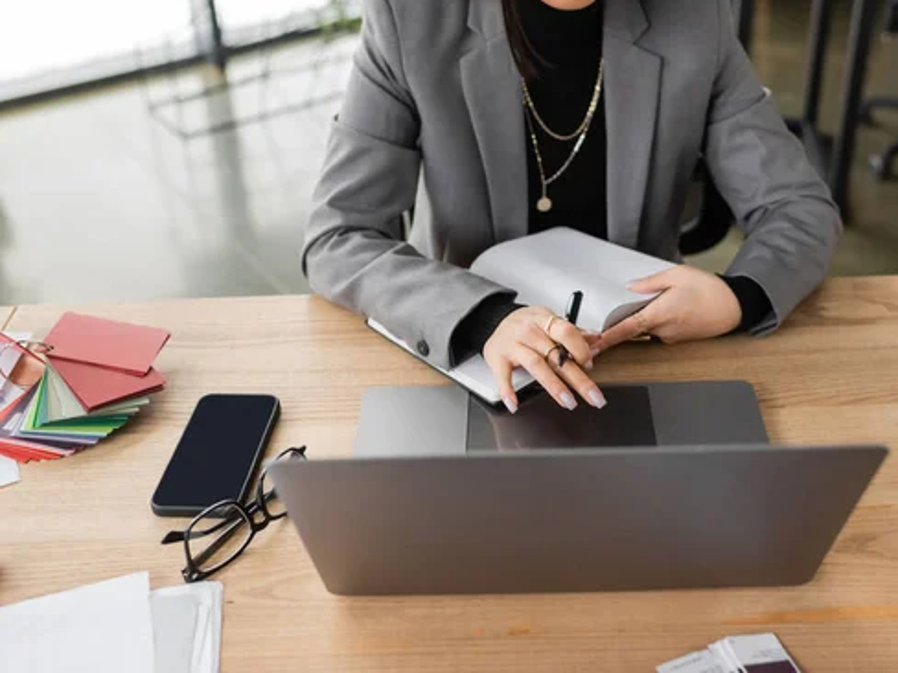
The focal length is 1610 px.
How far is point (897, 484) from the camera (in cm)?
101.1
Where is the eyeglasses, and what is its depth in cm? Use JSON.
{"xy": [230, 526], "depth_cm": 97.8}
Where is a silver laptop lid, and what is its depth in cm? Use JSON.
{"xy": [575, 517], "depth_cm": 86.6}
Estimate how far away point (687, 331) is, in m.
1.13
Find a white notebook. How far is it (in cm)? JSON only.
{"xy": [552, 287], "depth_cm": 114.6}
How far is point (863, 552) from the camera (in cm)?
96.4
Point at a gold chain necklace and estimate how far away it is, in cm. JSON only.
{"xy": [558, 136], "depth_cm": 135.5}
